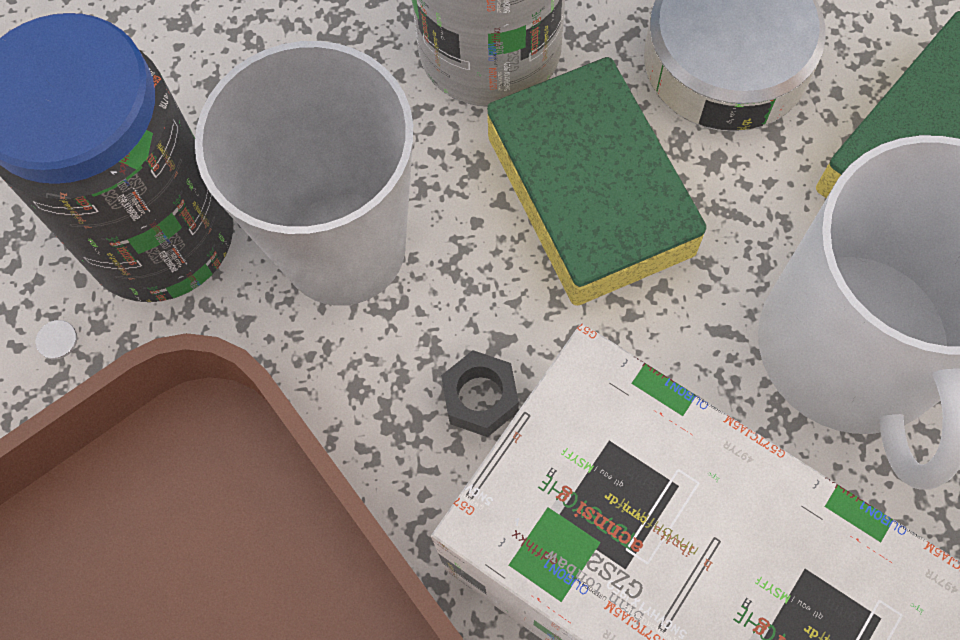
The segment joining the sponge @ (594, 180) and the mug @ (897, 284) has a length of 151 millimeters.
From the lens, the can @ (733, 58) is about 530 millimeters away.
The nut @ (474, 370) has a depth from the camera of 503 millimeters.
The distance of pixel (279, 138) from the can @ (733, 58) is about 218 millimeters.
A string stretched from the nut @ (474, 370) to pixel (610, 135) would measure 128 millimeters.
